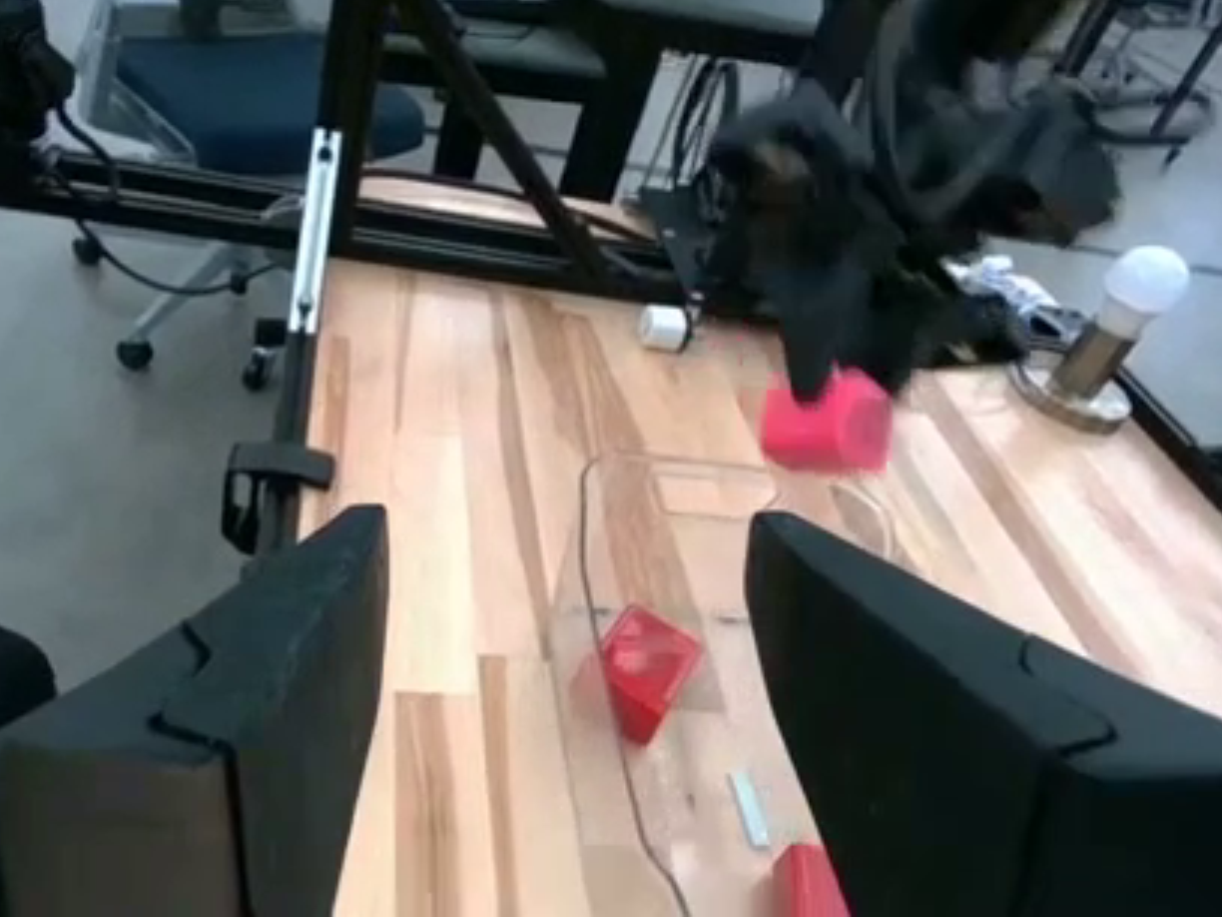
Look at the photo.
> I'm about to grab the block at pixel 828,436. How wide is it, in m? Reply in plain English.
To fit around the block at pixel 828,436, the fingers should spread 0.036m.
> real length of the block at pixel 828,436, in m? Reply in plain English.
The actual length of the block at pixel 828,436 is close to 0.052m.
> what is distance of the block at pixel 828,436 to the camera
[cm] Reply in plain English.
The z-distance from the camera to the block at pixel 828,436 is 39.5cm.
